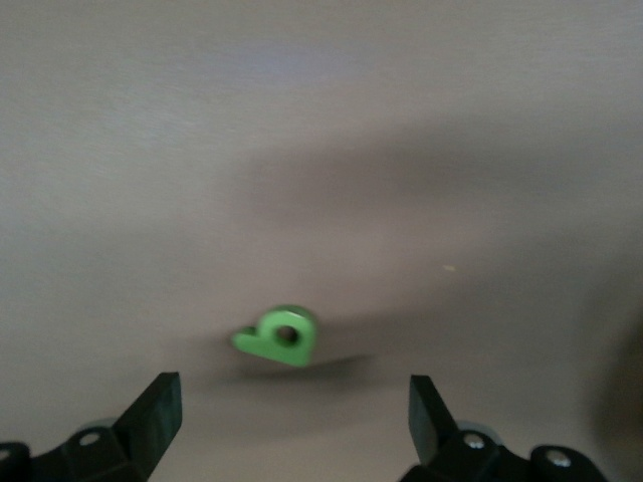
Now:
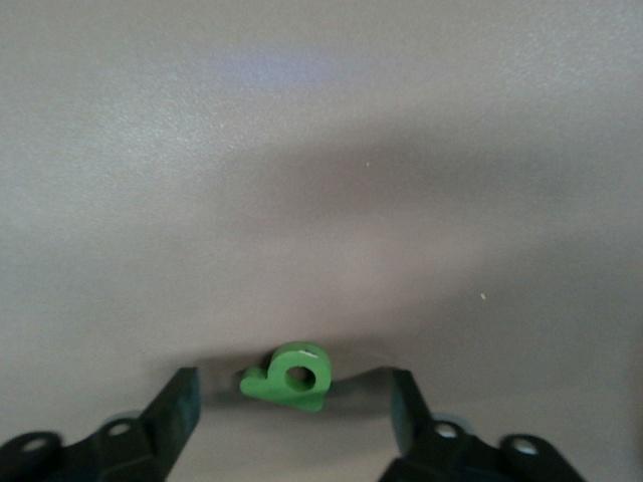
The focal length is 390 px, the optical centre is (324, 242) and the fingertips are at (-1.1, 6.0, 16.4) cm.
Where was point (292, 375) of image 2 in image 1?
[279, 333]
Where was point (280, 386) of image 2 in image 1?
[267, 342]
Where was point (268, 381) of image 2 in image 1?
[256, 337]
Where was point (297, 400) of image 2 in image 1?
[283, 355]
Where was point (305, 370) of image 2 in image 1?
[292, 329]
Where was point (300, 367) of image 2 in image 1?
[287, 326]
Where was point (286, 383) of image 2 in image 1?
[273, 340]
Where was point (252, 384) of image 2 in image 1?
[243, 339]
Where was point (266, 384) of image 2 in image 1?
[256, 340]
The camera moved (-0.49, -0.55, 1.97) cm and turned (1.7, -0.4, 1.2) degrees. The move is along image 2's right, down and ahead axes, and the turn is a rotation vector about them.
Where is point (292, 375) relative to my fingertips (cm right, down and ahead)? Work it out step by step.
Match in image 1: (279, 333)
Lens distortion: small
With the camera's turn undone = (279, 333) rotated by (-1.7, 0.4, -1.2) degrees = (283, 346)
Parallax in y = 346 - 375 = -29 px
Pixels from centre = 346 - 242 = 104 px
Depth = (focal length · move down - pixels from centre · move ahead) / parallax = (390 · (-0.55) - 104 · 1.97) / (-29) = (-214.5 - 204.88) / (-29) = -419.38 / (-29) = 14.5 cm
Right of the camera = (x - centre x) · depth / focal length = (292 - 324) · 14.5 / 390 = -1.2 cm
Down from the camera = (y - centre y) · depth / focal length = (375 - 242) · 14.5 / 390 = 4.9 cm
From the fingertips = (right, down, depth) - fingertips = (-1.2, 4.9, 14.5) - (-1.1, 6.0, 16.4) = (-0.1, -1.1, -1.9) cm
Between the fingers? maybe
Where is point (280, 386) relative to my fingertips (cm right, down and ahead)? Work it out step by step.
Match in image 1: (267, 342)
Lens distortion: small
With the camera's turn undone = (267, 342) rotated by (-1.7, 0.4, -1.2) degrees = (272, 355)
Parallax in y = 355 - 386 = -31 px
Pixels from centre = 355 - 242 = 113 px
Depth = (focal length · move down - pixels from centre · move ahead) / parallax = (390 · (-0.55) - 113 · 1.97) / (-31) = (-214.5 - 222.61) / (-31) = -437.11 / (-31) = 14.1 cm
Right of the camera = (x - centre x) · depth / focal length = (280 - 324) · 14.1 / 390 = -1.6 cm
Down from the camera = (y - centre y) · depth / focal length = (386 - 242) · 14.1 / 390 = 5.2 cm
From the fingertips = (right, down, depth) - fingertips = (-1.6, 5.2, 14.1) - (-1.1, 6.0, 16.4) = (-0.5, -0.8, -2.3) cm
Between the fingers? maybe
